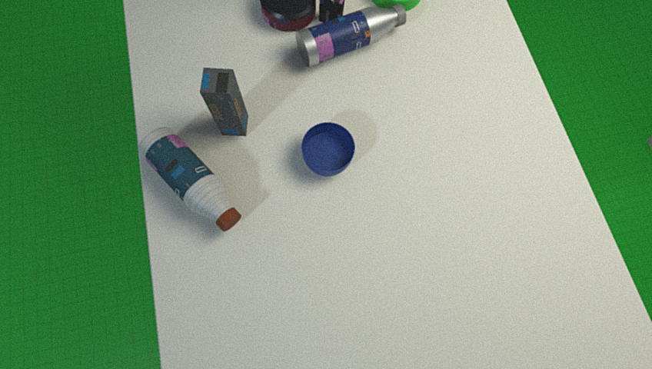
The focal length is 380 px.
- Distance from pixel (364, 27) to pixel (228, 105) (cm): 23.4
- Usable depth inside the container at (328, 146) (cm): 2.5
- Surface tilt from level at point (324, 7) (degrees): 90
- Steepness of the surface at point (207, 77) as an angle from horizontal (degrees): 0
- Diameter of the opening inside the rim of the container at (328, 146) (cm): 6.9
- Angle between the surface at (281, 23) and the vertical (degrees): 0
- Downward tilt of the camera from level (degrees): 73
